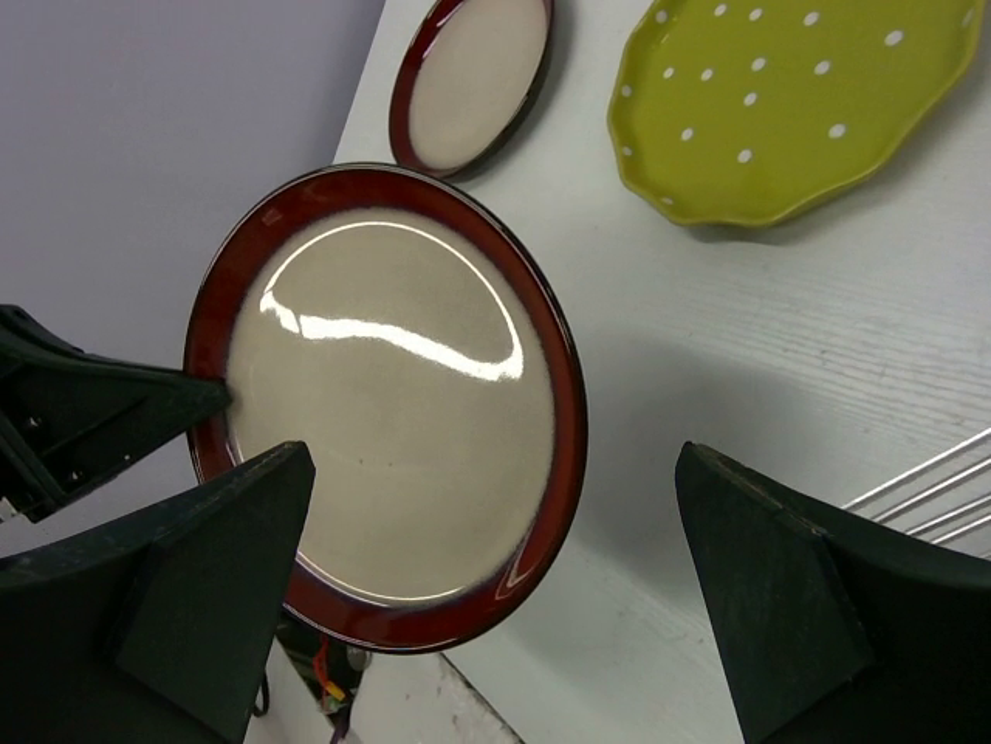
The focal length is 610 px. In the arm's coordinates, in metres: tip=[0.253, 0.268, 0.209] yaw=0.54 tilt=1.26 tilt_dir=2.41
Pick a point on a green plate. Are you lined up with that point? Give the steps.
Green plate: pixel (754, 107)
Going straight down, the gripper lands at: (795, 499)
Gap right in the picture ~ 0.013 m (as if seen from straight overhead; perspective puts the point's pixel left of the landing spot)
Gap up in the picture ~ 0.212 m
Picture right, in the arm's axes = (cos(yaw), sin(yaw)) = (cos(0.54), sin(0.54)) = (0.858, 0.514)
Picture up, in the arm's axes = (-sin(yaw), cos(yaw)) = (-0.514, 0.858)
Move = gap right * picture right + gap up * picture up = 0.013 * (0.858, 0.514) + 0.212 * (-0.514, 0.858) = (-0.098, 0.189) m
Goal = tip + move = (0.253, 0.268) + (-0.098, 0.189) = (0.155, 0.457) m
Distance to move = sqrt((-0.098)**2 + 0.189**2) = 0.213 m
Lined up (within 0.02 m)? 0.213 >= 0.02, so no
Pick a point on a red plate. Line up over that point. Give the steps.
Red plate: pixel (408, 628)
Going straight down, the gripper lands at: (795, 499)
Gap right in the picture ~ -0.107 m
Gap up in the picture ~ -0.052 m
Picture right, in the arm's axes = (cos(yaw), sin(yaw)) = (cos(0.54), sin(0.54)) = (0.858, 0.514)
Picture up, in the arm's axes = (-sin(yaw), cos(yaw)) = (-0.514, 0.858)
Move = gap right * picture right + gap up * picture up = -0.107 * (0.858, 0.514) + (-0.052) * (-0.514, 0.858) = (-0.065, -0.100) m
Goal = tip + move = (0.253, 0.268) + (-0.065, -0.100) = (0.188, 0.168) m
Distance to move = sqrt((-0.065)**2 + (-0.100)**2) = 0.119 m
Lined up before moving (within 0.02 m)? 0.119 >= 0.02, so no
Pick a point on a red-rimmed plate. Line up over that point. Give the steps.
Red-rimmed plate: pixel (342, 200)
Going straight down, the gripper lands at: (795, 499)
Gap right in the picture ~ -0.097 m
Gap up in the picture ~ 0.119 m
Picture right, in the arm's axes = (cos(yaw), sin(yaw)) = (cos(0.54), sin(0.54)) = (0.858, 0.514)
Picture up, in the arm's axes = (-sin(yaw), cos(yaw)) = (-0.514, 0.858)
Move = gap right * picture right + gap up * picture up = -0.097 * (0.858, 0.514) + 0.119 * (-0.514, 0.858) = (-0.144, 0.052) m
Goal = tip + move = (0.253, 0.268) + (-0.144, 0.052) = (0.109, 0.320) m
Distance to move = sqrt((-0.144)**2 + 0.052**2) = 0.153 m
Lined up before moving (within 0.02 m)? 0.153 >= 0.02, so no
